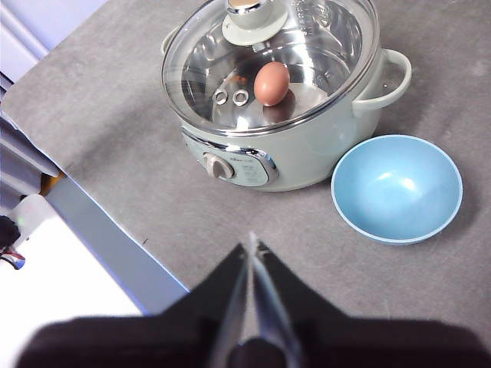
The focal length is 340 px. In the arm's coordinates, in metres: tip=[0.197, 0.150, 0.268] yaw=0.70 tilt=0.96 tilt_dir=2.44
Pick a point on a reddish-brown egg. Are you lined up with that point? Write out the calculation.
Reddish-brown egg: at (271, 83)
Spot straight below the gripper: (310, 346)
Gap right in the picture ≈ -0.015 m
Gap up in the picture ≈ 0.274 m
Picture right, in the arm's axes = (cos(yaw), sin(yaw)) = (cos(0.70), sin(0.70)) = (0.765, 0.644)
Picture up, in the arm's axes = (-sin(yaw), cos(yaw)) = (-0.644, 0.765)
Move = gap right × picture right + gap up × picture up = -0.015 × (0.765, 0.644) + 0.274 × (-0.644, 0.765) = (-0.188, 0.200) m
New position = tip + move = (0.197, 0.150) + (-0.188, 0.200) = (0.009, 0.350) m
Length of the move = √((-0.188)² + 0.200²) = 0.274 m
Lined up (within 0.02 m)? 0.274 ≥ 0.02, so no
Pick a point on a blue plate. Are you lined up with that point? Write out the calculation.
Blue plate: at (397, 188)
Spot straight below the gripper: (310, 346)
Gap right in the picture ≈ 0.110 m
Gap up in the picture ≈ 0.153 m
Picture right, in the arm's axes = (cos(yaw), sin(yaw)) = (cos(0.70), sin(0.70)) = (0.765, 0.644)
Picture up, in the arm's axes = (-sin(yaw), cos(yaw)) = (-0.644, 0.765)
Move = gap right × picture right + gap up × picture up = 0.110 × (0.765, 0.644) + 0.153 × (-0.644, 0.765) = (-0.014, 0.188) m
New position = tip + move = (0.197, 0.150) + (-0.014, 0.188) = (0.183, 0.338) m
Length of the move = √((-0.014)² + 0.188²) = 0.189 m
Lined up (within 0.02 m)? 0.189 ≥ 0.02, so no
